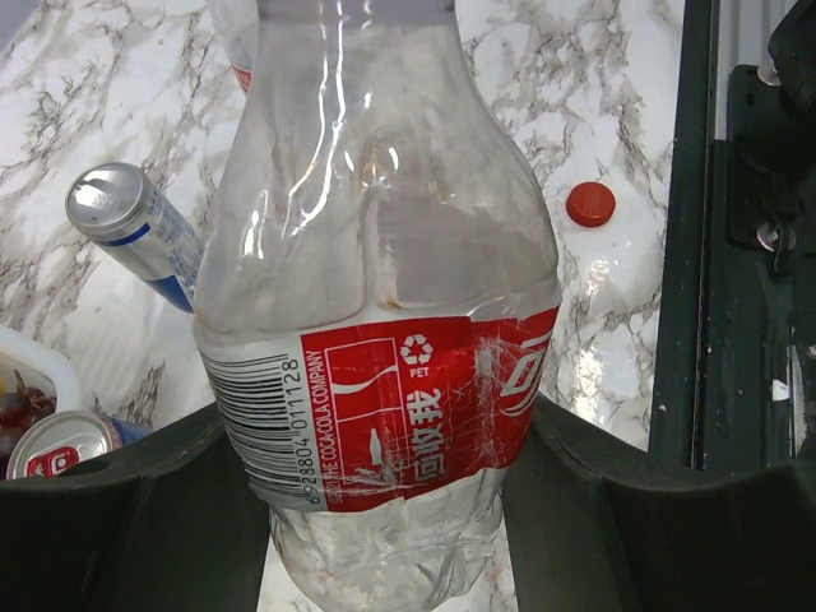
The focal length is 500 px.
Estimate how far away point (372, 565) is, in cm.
9.4
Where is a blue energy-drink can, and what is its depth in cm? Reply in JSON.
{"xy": [115, 204], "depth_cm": 29.2}
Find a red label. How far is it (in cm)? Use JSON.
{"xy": [423, 400], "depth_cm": 7.4}
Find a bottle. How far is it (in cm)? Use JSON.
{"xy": [378, 293], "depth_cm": 7.1}
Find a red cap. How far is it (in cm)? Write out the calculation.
Location: (590, 203)
Edge pixels: (566, 204), (615, 204)
Apparent size = 615 - 566 = 49 px
Real size ≈ 4.1 cm
Distance = focal length · real size / apparent size = 500 · 4.1 / 49 = 41.8 cm
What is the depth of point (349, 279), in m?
0.072
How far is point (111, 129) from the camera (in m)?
0.494
